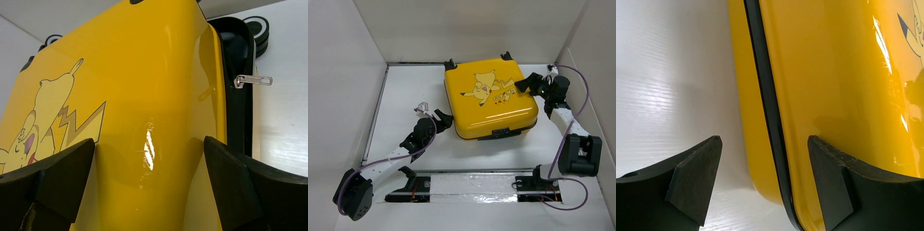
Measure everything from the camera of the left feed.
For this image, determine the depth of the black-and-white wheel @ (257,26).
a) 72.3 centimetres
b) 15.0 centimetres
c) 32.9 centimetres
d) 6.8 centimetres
c
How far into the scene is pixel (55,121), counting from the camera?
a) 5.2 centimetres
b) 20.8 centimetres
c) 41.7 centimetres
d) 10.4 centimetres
b
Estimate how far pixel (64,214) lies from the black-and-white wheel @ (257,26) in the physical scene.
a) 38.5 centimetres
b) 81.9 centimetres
a
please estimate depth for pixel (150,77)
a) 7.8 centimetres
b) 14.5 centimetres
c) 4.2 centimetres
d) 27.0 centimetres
b
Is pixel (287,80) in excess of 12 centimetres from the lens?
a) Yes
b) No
a
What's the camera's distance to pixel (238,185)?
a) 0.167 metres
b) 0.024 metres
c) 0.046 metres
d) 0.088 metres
d
